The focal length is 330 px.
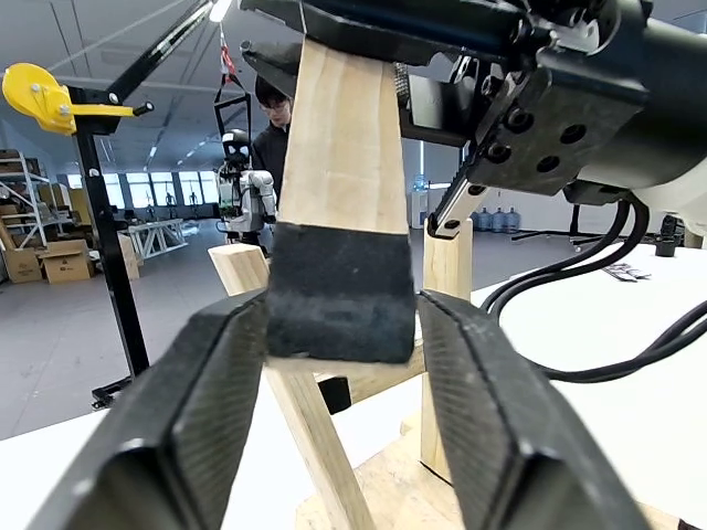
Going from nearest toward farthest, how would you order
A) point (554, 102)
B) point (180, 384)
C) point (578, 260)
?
point (180, 384), point (554, 102), point (578, 260)

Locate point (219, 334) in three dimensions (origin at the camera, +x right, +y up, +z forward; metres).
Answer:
(-0.027, -0.010, 0.068)

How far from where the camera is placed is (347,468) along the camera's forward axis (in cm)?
21.1

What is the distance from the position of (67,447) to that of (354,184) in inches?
18.34

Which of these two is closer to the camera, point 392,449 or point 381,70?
point 381,70

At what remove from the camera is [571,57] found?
96 millimetres

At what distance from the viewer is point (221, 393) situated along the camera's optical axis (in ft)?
0.213

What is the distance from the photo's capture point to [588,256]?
0.584 ft

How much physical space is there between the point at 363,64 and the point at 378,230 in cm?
6.4

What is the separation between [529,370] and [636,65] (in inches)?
4.36

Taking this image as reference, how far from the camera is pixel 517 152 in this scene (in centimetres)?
11.3

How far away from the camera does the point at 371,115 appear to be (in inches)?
4.62

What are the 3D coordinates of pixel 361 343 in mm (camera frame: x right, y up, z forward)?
(2, -17, 93)

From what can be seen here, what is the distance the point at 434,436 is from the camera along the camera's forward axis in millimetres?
285

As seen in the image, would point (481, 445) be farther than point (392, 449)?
No

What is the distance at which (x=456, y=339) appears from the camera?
7.0cm

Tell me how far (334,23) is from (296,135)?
0.039 m

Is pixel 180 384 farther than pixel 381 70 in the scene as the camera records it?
No

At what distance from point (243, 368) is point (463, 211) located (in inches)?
4.79

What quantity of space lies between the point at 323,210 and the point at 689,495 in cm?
39.8

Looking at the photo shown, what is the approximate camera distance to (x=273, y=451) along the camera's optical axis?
35.4 cm

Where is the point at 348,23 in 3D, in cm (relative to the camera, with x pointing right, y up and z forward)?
(-0.2, 8.6, 11.1)

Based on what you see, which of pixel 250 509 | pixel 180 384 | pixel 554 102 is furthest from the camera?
pixel 250 509
